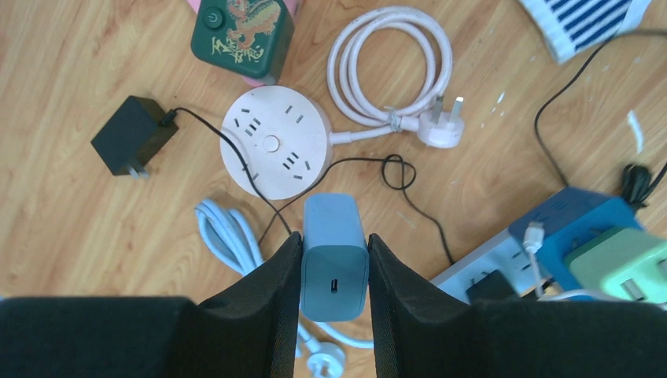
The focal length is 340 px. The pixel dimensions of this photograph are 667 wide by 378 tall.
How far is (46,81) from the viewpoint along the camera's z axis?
0.370 m

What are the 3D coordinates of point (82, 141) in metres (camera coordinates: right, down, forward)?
(-0.285, -0.057, 0.372)

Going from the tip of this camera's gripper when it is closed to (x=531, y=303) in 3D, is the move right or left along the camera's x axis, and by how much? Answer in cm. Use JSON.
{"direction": "right", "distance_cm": 2.0}

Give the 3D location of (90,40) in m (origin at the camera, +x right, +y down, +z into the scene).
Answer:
(-0.260, -0.159, 0.351)

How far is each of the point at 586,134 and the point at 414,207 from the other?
5.96 inches

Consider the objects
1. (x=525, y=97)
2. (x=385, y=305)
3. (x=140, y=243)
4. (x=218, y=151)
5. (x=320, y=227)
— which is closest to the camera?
(x=385, y=305)

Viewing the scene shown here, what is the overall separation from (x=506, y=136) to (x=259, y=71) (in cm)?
20.8

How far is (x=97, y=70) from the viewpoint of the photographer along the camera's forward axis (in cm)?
35.5

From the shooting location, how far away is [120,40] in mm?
345

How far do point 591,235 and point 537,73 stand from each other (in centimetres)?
14.1

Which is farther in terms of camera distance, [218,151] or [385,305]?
[218,151]

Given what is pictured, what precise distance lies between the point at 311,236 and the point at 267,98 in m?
0.197

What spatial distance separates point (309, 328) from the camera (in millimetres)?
351

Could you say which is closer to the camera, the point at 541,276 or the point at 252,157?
the point at 541,276

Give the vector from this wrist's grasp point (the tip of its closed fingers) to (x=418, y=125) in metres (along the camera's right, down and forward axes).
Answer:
(0.065, -0.073, 0.129)

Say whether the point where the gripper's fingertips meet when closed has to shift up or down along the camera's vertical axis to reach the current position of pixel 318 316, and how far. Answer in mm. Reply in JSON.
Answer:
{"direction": "down", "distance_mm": 33}

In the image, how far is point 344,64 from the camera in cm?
29.8

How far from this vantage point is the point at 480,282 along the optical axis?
10.98 inches

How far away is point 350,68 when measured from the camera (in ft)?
0.963

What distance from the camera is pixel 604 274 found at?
6.78 inches

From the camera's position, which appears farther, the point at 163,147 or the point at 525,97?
the point at 163,147

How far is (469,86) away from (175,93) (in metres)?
0.282

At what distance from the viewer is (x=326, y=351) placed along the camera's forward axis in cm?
33.1

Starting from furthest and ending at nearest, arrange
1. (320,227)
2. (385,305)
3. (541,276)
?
(541,276), (320,227), (385,305)

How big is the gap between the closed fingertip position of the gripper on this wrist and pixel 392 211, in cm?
17.5

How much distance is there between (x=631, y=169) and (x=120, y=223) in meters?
0.493

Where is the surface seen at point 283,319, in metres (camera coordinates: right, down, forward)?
(-0.012, 0.027, 0.073)
